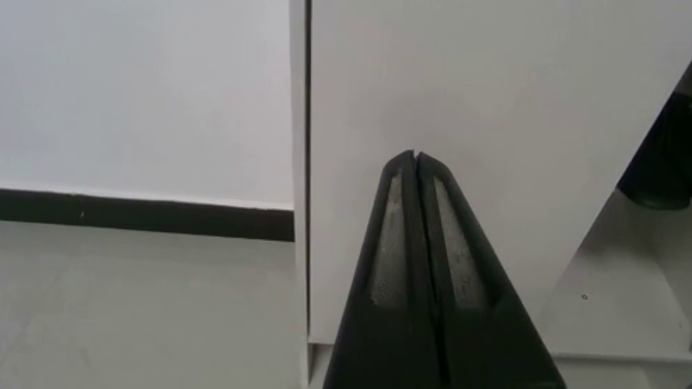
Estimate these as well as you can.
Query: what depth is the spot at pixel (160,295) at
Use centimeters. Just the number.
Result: 78.9
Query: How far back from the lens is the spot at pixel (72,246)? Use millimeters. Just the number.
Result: 844
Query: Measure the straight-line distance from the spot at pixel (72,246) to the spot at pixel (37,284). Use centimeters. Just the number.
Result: 8.0
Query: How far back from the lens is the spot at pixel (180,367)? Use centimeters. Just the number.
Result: 71.1
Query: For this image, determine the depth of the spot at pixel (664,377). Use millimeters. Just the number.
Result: 670
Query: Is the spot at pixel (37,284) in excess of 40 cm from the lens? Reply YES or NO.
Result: YES
